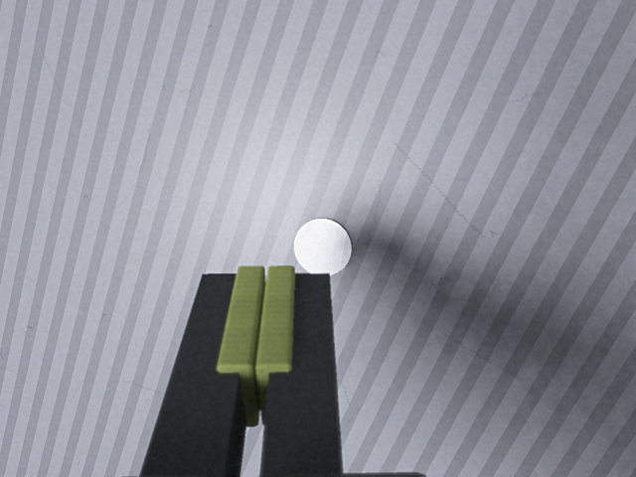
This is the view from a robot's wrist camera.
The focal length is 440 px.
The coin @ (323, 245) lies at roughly 15.8 centimetres from the camera.
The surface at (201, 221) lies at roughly 16.8 centimetres from the camera.
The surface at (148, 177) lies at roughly 16.9 centimetres from the camera.
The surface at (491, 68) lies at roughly 13.8 centimetres from the camera.
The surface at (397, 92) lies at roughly 14.5 centimetres from the camera.
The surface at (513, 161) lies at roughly 14.2 centimetres from the camera.
